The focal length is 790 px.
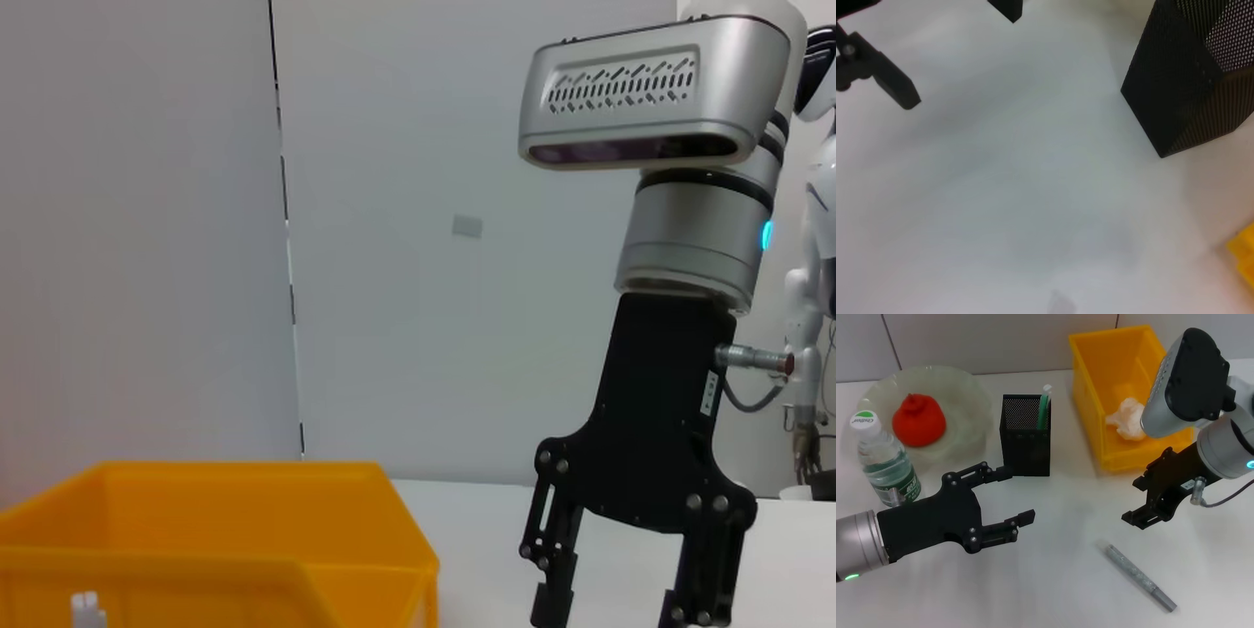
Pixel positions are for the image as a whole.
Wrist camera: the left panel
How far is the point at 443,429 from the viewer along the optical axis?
0.823 meters

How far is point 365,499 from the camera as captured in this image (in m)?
0.469

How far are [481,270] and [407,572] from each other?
0.391 metres

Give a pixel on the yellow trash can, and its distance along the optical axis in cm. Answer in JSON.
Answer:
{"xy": [236, 523], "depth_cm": 48.7}

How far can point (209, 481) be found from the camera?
489 millimetres

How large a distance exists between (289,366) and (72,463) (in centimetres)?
31.9

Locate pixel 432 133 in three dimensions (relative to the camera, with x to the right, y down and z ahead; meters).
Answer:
(0.024, -0.183, 0.792)

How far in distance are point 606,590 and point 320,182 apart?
485 mm

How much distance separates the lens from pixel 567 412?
30.97 inches

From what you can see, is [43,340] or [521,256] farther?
[521,256]

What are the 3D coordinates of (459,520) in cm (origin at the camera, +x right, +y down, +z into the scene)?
(4.4, 17.9, 70.8)

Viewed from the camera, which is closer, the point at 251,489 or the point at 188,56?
the point at 251,489

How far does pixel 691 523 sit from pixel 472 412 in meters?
0.523

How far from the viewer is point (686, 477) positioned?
0.970 ft

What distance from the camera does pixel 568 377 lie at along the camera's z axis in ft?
2.567

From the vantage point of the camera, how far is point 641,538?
25.36 inches

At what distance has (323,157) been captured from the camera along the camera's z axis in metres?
0.824

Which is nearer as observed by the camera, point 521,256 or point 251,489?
point 251,489
